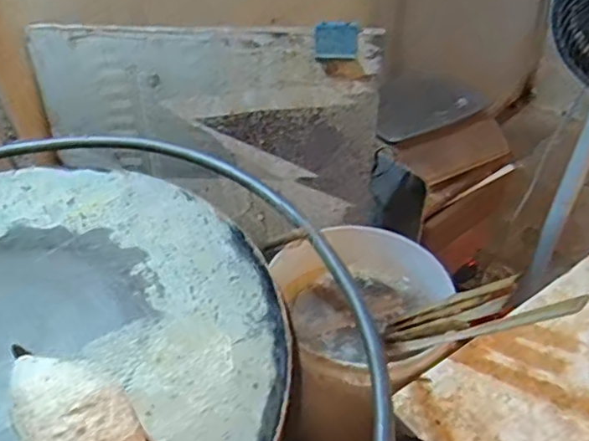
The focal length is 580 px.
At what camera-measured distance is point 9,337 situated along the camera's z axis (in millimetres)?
582

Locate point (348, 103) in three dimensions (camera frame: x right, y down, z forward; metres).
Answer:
(0.089, -0.199, 1.009)

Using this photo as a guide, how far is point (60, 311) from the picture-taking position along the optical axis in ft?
2.011

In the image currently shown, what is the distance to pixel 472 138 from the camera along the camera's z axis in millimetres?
1480

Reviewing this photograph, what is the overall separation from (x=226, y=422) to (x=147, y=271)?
21.5cm

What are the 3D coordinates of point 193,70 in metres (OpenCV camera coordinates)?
(-0.174, -0.257, 0.994)

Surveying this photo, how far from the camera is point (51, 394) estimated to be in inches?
18.28

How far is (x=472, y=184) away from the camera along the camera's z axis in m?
1.490

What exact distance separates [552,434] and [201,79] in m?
0.739

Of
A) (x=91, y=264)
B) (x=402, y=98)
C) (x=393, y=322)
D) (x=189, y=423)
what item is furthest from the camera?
(x=402, y=98)

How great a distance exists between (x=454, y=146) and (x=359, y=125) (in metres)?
0.519

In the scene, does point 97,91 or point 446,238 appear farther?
point 446,238

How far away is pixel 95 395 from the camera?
0.462 metres

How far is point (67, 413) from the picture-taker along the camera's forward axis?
453mm

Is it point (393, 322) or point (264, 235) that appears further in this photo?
point (264, 235)

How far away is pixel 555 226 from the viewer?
4.541ft

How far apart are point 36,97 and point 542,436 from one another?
3.121 ft

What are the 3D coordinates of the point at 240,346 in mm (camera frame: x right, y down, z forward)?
(-56, 128, 586)

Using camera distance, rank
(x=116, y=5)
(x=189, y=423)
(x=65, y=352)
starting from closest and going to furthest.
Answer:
(x=189, y=423) → (x=65, y=352) → (x=116, y=5)

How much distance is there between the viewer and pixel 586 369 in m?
0.791

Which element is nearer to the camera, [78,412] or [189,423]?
[78,412]

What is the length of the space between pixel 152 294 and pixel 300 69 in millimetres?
504

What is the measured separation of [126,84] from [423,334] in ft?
2.120
